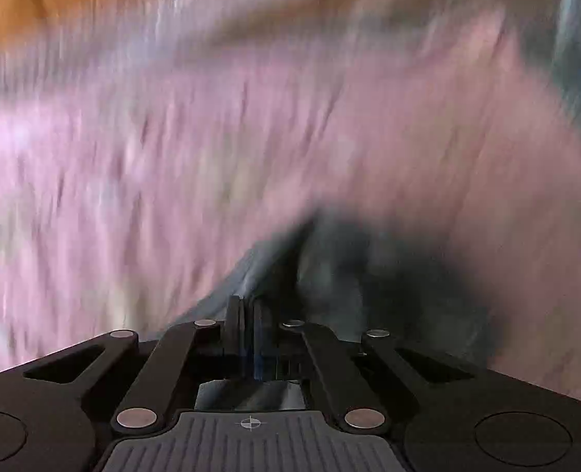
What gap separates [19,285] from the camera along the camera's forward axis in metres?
0.205

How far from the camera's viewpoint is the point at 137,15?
0.894 ft

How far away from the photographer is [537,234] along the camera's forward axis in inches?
10.70

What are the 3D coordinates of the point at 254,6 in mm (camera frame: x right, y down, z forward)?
(-28, -205, 300)

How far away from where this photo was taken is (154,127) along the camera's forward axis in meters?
0.289

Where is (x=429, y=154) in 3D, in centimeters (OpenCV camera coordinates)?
(11.8, -6.8, 30.4)

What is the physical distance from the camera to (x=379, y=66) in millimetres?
360

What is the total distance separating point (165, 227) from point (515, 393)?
0.223 metres

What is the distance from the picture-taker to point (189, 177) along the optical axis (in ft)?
0.876

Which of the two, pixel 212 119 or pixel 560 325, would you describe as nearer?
pixel 560 325

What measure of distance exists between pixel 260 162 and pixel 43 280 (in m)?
0.175

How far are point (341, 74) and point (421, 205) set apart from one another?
0.159m

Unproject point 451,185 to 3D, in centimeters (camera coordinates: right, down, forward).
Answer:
(12.9, -3.9, 28.8)

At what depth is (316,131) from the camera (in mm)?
306

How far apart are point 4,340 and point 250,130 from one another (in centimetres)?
23.8

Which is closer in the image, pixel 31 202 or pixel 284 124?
pixel 31 202

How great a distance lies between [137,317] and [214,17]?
257 mm

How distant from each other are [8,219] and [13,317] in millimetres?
81

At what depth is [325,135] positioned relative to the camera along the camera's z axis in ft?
0.998

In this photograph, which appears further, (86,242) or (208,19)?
(208,19)

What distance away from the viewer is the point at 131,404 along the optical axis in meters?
0.060
